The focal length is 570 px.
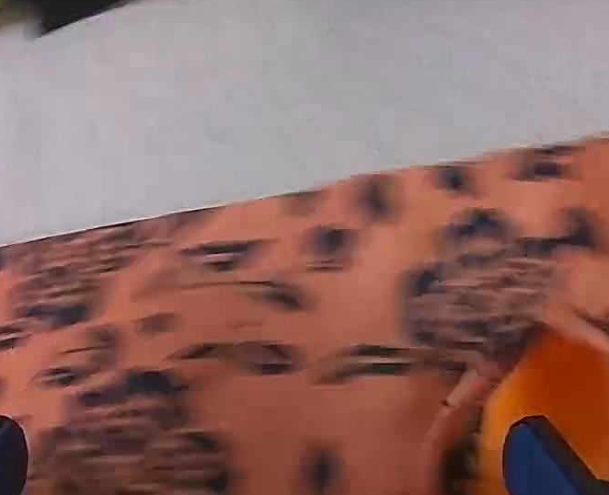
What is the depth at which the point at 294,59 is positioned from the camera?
0.28m

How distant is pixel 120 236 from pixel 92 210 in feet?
0.09

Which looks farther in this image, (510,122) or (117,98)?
(117,98)

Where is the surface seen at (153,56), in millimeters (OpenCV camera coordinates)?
(-85, -109, 302)

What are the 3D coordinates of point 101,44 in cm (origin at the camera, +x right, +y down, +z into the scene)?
(-12.5, -12.8, 32.2)

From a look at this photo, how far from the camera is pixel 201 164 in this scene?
0.25 metres

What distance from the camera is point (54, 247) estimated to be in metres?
0.23

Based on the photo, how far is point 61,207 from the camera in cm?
24.9

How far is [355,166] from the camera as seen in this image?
22.9 centimetres

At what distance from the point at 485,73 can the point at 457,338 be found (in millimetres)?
138

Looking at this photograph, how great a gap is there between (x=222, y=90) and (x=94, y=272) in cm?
11.2

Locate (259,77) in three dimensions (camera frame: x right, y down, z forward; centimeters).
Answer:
(-2.1, -8.4, 27.2)

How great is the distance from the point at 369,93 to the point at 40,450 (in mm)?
203

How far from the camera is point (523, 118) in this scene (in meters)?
0.23

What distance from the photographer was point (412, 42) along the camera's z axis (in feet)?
0.88

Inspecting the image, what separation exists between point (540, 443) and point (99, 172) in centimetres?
22.8

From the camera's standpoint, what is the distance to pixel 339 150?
23.6cm

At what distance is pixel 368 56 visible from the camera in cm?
26.8

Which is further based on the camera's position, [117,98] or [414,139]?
[117,98]

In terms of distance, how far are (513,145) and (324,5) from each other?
0.466 feet
